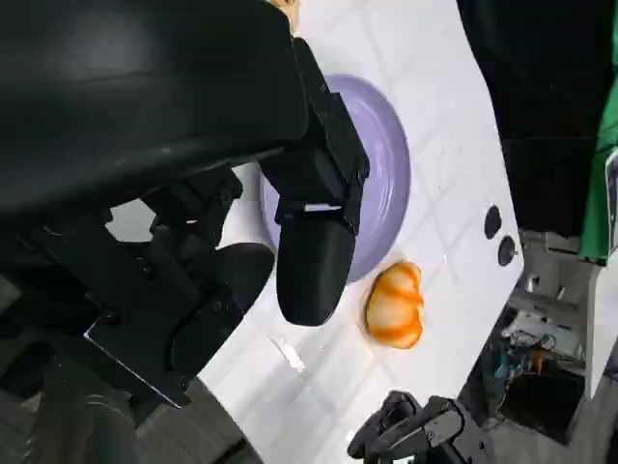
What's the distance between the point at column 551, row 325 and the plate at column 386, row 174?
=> 245.8cm.
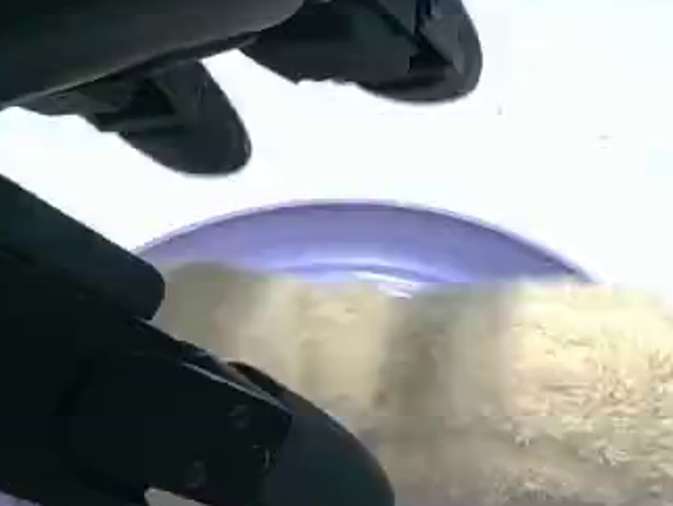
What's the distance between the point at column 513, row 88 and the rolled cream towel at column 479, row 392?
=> 25.6cm.
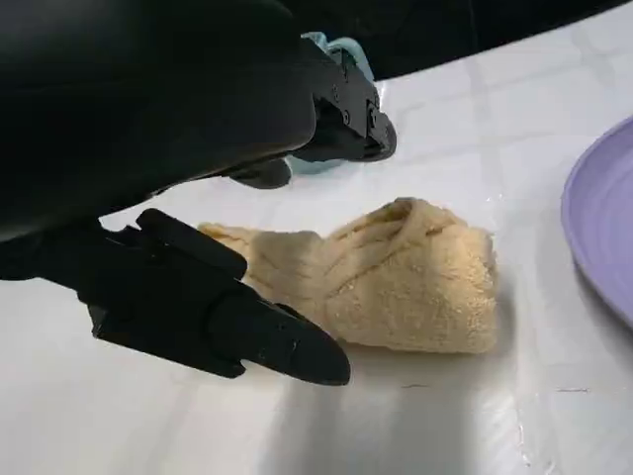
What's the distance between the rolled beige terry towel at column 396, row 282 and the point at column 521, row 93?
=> 25.1cm.
